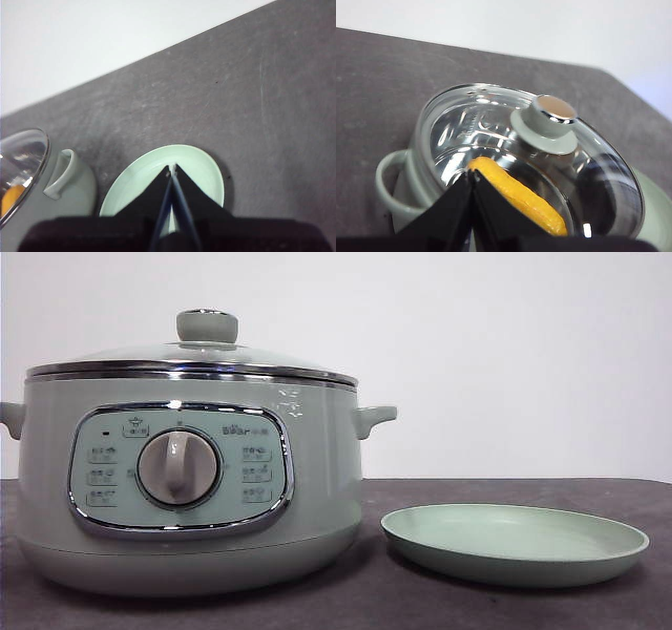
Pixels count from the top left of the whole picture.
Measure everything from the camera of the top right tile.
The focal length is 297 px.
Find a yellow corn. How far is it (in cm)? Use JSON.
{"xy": [522, 193], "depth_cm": 30.3}
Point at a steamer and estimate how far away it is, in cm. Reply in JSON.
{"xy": [411, 188], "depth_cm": 25.6}
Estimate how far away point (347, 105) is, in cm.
49.3
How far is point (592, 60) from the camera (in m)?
1.026
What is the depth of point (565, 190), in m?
0.378
